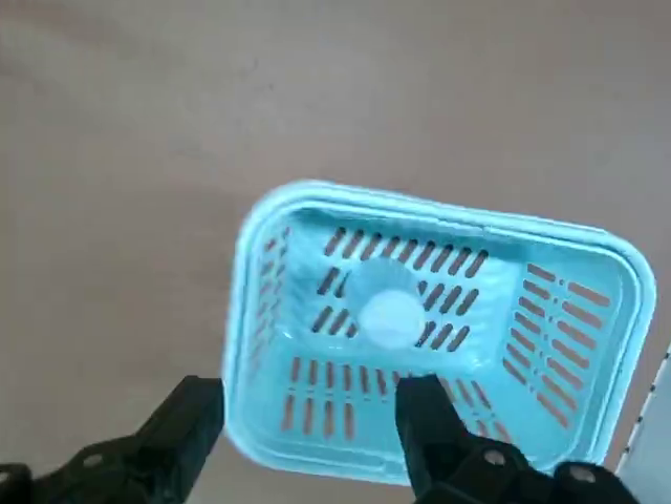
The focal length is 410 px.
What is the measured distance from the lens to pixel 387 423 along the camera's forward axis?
0.339 metres

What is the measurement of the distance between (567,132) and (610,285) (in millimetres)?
178

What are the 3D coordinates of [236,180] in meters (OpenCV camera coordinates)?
(-0.099, -0.074, 0.393)

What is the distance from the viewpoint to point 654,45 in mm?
375

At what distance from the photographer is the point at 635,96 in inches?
15.12

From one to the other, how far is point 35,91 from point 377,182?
1.085ft

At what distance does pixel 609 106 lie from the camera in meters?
0.385

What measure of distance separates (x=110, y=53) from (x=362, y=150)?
0.247 metres

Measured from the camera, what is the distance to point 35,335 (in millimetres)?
422

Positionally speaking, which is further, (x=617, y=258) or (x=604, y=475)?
(x=617, y=258)

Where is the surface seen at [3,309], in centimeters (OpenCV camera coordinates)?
(-34.6, 5.5, 41.5)

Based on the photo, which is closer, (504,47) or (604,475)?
(604,475)

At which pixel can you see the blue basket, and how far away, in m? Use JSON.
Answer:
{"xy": [440, 217], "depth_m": 0.253}

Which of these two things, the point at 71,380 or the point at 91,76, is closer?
the point at 91,76

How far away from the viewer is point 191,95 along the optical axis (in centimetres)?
37.6

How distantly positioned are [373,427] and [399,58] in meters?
0.327

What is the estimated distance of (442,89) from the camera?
1.245 feet

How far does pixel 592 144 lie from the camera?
0.392 meters

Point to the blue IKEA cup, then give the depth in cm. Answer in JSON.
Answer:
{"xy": [390, 311], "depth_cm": 33.0}
